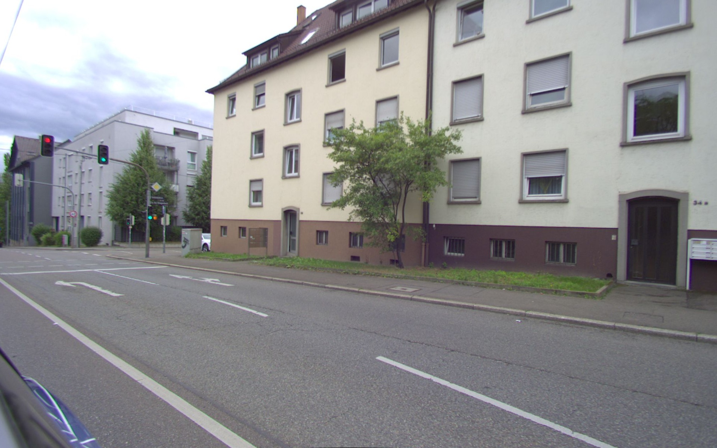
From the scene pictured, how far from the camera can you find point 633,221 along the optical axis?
10549mm

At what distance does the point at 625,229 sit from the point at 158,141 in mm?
45720

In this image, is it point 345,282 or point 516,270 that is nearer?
point 345,282

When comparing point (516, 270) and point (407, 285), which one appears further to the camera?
point (516, 270)

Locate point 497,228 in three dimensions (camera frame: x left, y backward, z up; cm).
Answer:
(-500, -1285, -20)

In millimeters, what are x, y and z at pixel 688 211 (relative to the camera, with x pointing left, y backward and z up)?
(-8672, -9625, 272)

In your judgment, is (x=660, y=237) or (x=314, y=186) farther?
(x=314, y=186)

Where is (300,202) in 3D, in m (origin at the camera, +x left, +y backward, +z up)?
(2.80, -19.78, 1.02)

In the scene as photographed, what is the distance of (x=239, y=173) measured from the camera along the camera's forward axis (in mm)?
23769

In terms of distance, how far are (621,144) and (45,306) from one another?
1478 centimetres

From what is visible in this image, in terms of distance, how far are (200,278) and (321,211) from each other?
6.85 m

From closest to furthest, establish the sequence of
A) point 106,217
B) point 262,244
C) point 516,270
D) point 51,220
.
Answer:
point 516,270 < point 262,244 < point 106,217 < point 51,220

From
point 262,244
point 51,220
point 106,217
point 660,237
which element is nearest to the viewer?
point 660,237

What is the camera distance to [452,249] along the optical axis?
555 inches

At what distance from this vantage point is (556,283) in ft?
33.5

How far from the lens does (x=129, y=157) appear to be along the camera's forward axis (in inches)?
1566

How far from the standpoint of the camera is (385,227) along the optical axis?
16047 millimetres

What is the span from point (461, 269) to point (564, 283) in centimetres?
412

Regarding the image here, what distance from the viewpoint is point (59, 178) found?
182ft

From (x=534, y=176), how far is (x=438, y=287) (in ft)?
17.0

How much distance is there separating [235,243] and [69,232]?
127 ft

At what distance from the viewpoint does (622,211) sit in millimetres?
10565

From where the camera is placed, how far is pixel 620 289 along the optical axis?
9.60 meters
